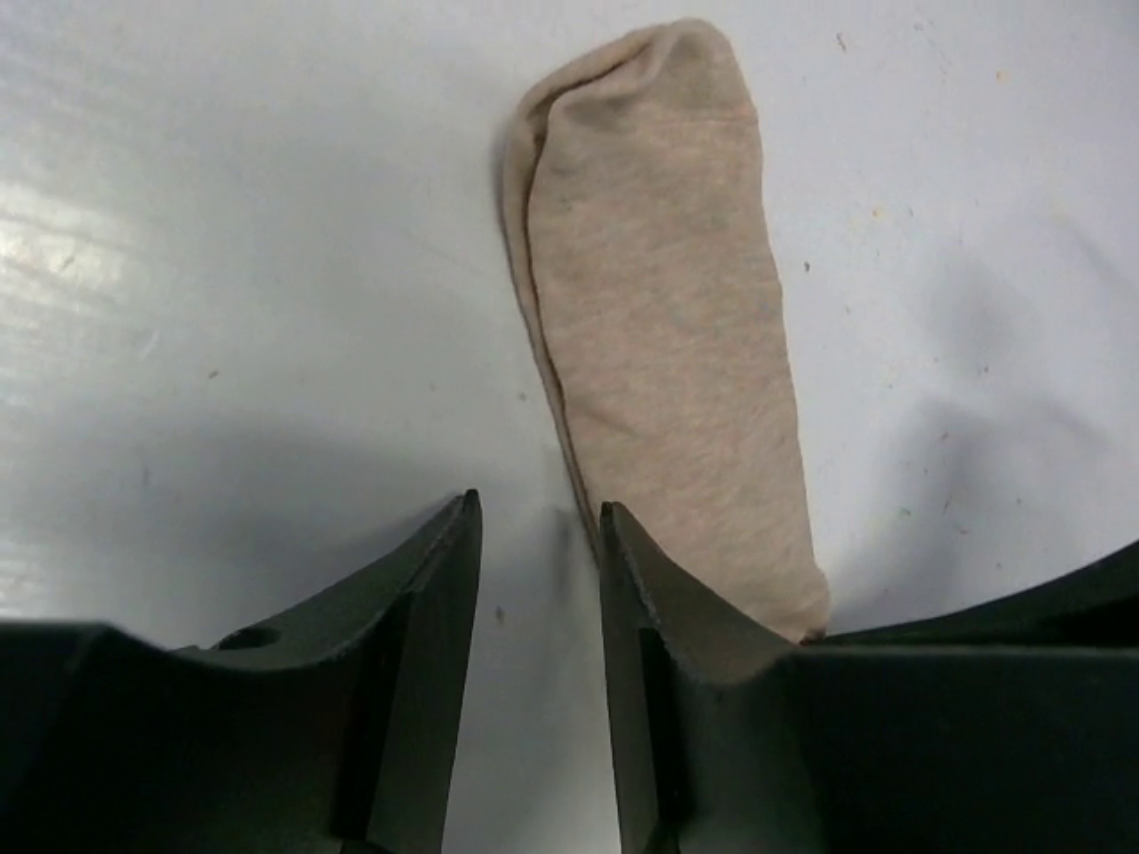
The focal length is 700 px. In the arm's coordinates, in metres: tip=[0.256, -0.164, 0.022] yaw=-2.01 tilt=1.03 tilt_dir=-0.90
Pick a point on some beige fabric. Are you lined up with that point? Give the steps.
Beige fabric: at (646, 276)
Spot straight below the gripper: (505, 507)
Error right in the picture ≈ 0.036 m
Error up in the picture ≈ 0.057 m
Picture right, in the arm's axes = (cos(yaw), sin(yaw)) = (cos(-2.01), sin(-2.01)) = (-0.425, -0.905)
Picture up, in the arm's axes = (-sin(yaw), cos(yaw)) = (0.905, -0.425)
Move = error right × picture right + error up × picture up = 0.036 × (-0.425, -0.905) + 0.057 × (0.905, -0.425) = (0.036, -0.057) m
Target = tip + move = (0.256, -0.164) + (0.036, -0.057) = (0.292, -0.221) m
Distance to move = √(0.036² + (-0.057)²) = 0.067 m
Lined up (within 0.02 m)? 0.067 ≥ 0.02, so no
